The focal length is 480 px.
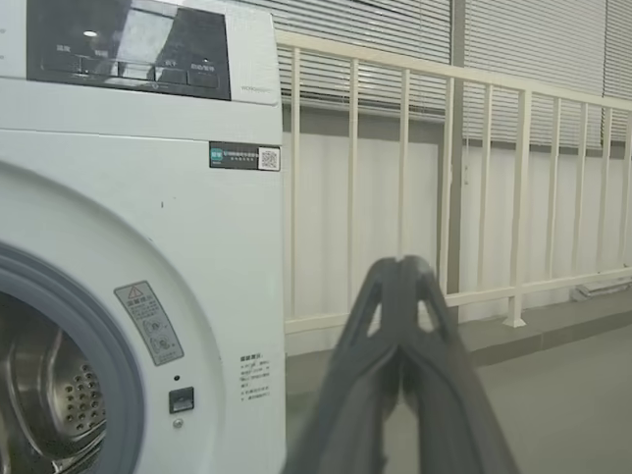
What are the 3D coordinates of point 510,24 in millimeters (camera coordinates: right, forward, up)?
(612, 1421, 679)

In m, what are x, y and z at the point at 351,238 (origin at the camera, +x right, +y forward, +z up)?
(0.105, 1.456, -0.006)

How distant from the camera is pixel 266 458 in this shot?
1.681ft

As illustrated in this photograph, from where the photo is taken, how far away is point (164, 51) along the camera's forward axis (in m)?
0.436

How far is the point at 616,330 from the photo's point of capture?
69.92 inches

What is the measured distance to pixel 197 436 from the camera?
1.634 ft

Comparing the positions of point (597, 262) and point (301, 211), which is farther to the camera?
point (597, 262)

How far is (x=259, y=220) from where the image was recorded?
1.568 ft

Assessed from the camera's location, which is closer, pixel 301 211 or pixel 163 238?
pixel 163 238

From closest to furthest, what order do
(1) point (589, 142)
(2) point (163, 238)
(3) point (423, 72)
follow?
1. (2) point (163, 238)
2. (3) point (423, 72)
3. (1) point (589, 142)

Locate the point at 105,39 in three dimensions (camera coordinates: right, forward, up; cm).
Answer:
(-17.0, 41.7, 16.1)

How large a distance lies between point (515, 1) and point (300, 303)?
115.3cm

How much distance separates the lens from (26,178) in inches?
15.95

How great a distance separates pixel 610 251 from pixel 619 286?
224 millimetres

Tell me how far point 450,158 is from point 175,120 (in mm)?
1184

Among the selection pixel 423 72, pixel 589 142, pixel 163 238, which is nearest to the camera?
pixel 163 238

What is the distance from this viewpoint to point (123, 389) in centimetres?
46.8

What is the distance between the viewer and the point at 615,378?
1.422m

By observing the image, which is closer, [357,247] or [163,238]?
[163,238]

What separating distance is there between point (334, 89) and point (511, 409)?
1004mm

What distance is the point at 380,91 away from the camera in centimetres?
136.1

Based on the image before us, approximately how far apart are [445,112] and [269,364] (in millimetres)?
1139

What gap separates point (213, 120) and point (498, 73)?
3.705 feet
